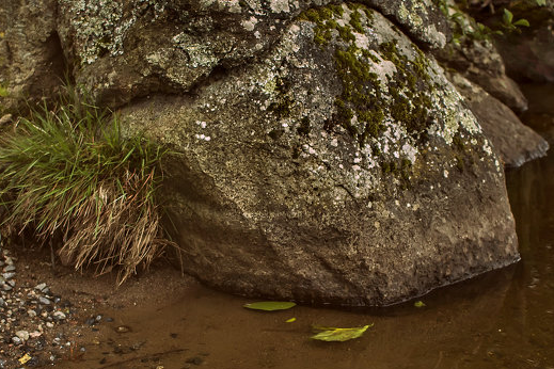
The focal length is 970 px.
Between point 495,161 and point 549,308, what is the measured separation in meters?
0.84

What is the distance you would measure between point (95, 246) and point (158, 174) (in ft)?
1.36

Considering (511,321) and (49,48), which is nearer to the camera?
(511,321)

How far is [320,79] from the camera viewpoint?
4.19 m

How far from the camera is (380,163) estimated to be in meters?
4.17

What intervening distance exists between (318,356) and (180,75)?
1.35 metres

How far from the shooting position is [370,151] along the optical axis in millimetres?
4155

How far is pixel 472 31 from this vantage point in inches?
254

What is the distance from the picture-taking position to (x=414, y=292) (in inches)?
166

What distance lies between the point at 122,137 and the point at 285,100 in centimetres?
75

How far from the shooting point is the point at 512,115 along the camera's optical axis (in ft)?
20.3

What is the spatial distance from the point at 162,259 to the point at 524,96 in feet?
12.1

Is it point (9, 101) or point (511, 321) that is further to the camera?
point (9, 101)

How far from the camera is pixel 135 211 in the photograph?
419 cm

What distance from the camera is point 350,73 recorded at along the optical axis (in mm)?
4260

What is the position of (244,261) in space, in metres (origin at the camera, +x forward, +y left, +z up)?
(4.13, 0.14, -0.33)

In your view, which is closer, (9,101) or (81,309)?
(81,309)

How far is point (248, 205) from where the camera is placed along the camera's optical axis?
13.3 ft

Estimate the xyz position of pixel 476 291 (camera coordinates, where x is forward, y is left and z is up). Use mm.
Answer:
(4259, -878, -473)

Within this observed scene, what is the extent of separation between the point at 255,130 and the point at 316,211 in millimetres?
424

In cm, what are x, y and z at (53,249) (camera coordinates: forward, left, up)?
(426, 98, -28)
